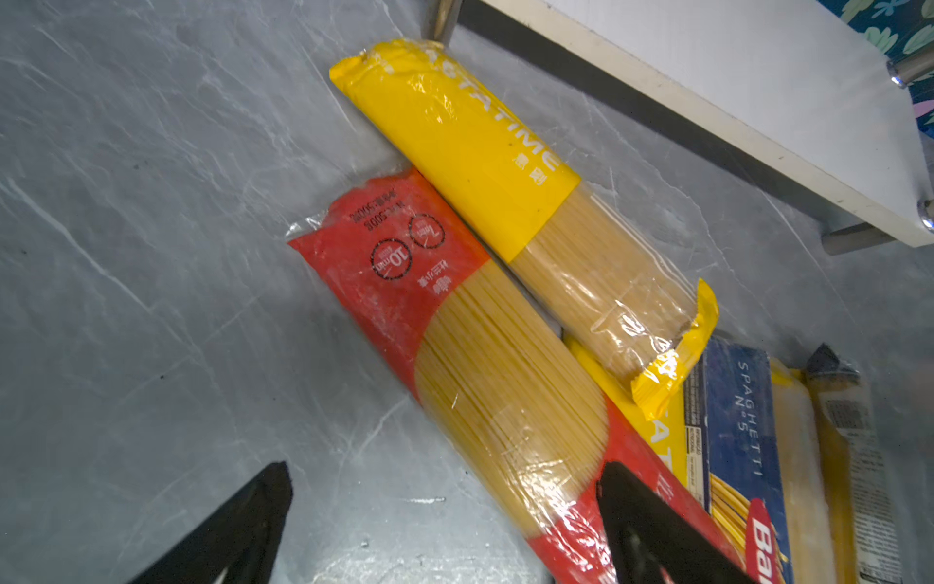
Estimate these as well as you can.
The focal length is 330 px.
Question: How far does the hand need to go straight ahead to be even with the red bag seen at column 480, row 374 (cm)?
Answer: 7.0

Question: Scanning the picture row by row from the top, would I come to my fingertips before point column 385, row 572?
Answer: Yes.

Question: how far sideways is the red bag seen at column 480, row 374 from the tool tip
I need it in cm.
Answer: 1.8 right

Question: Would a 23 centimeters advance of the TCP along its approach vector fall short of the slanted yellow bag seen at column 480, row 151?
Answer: No.

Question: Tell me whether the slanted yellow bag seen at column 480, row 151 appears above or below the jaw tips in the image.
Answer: Above.

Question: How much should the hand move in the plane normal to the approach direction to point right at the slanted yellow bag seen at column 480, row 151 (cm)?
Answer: 2.2 right / 7.2 up

